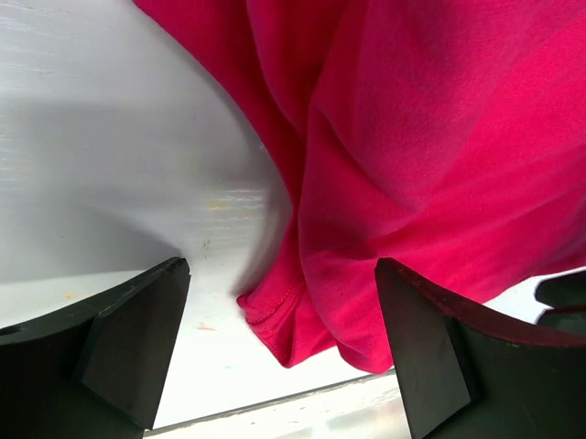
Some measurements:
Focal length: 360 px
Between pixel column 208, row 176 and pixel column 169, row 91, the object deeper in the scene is pixel column 208, row 176.
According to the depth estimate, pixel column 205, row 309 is 18.1 cm from the camera.
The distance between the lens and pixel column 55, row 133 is 9.9 cm.
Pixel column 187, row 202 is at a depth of 13.2 cm.
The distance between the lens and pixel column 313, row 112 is 10.1 cm.
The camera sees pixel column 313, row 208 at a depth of 12.6 cm.
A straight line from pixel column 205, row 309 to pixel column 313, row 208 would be 9.0 cm long.
